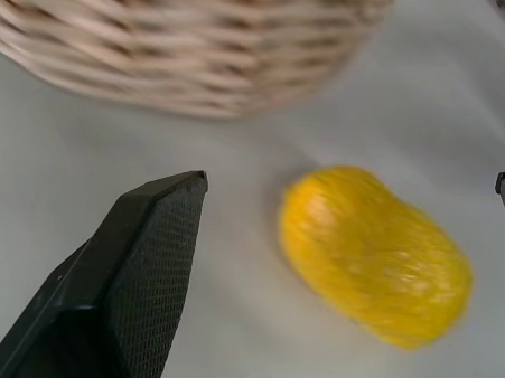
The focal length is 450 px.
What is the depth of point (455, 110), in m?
0.247
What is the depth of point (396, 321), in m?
0.149
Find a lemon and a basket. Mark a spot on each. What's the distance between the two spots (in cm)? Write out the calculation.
Lemon: at (368, 252), depth ≈ 14.6 cm
Basket: at (194, 0), depth ≈ 12.8 cm
Offset across the image ≈ 9.3 cm
Depth offset = 14.6 - 12.8 = 1.8 cm
Total distance = √(offset across the image² + depth offset²) = √(9.3² + 1.8²) = 9.5 cm
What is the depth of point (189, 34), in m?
0.137
